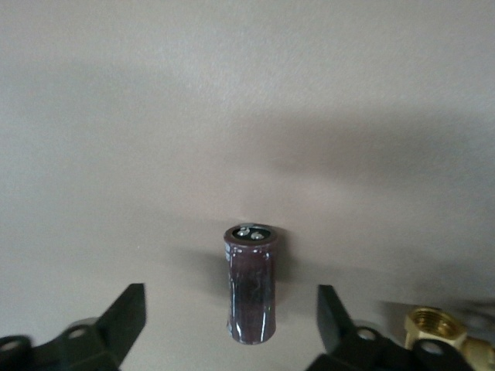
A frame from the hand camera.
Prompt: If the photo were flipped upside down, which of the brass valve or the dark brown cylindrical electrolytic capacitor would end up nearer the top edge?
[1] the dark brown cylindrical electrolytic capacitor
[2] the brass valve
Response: [2] the brass valve

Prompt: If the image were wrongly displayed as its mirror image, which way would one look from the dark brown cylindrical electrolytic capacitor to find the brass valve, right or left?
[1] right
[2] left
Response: [2] left

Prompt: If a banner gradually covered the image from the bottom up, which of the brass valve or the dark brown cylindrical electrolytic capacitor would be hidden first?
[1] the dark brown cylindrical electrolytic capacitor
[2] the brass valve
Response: [2] the brass valve

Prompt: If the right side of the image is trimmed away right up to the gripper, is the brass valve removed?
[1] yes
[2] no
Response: [1] yes

